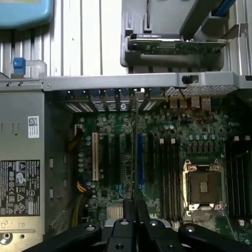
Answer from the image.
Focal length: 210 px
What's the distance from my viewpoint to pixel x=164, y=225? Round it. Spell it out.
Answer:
eleven centimetres
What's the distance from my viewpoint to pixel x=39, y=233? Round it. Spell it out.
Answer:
twenty-three centimetres
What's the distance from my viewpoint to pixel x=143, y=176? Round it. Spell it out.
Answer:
thirty-eight centimetres
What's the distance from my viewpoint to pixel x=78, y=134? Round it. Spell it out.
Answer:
thirty-two centimetres
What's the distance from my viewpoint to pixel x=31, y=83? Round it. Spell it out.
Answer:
twenty-four centimetres
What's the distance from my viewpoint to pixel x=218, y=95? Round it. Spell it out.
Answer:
thirty-seven centimetres
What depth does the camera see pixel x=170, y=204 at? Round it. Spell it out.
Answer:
thirty-eight centimetres
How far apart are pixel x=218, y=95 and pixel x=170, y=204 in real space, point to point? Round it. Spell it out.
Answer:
twenty-one centimetres
